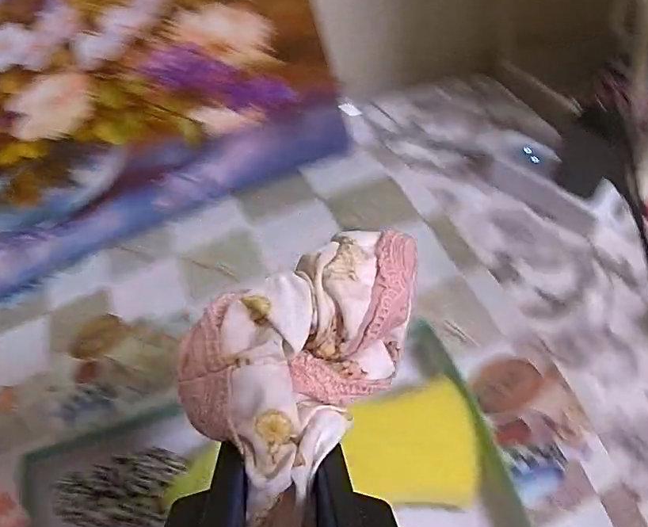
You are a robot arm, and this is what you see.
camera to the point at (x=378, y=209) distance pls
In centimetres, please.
40.7 cm.

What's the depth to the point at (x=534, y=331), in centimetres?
31.8 cm.

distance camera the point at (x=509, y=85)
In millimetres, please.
528 mm.

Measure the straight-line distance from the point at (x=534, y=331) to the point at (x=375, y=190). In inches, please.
7.2 in.

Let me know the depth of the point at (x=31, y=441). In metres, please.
0.307 m.

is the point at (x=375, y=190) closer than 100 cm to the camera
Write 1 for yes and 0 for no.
1

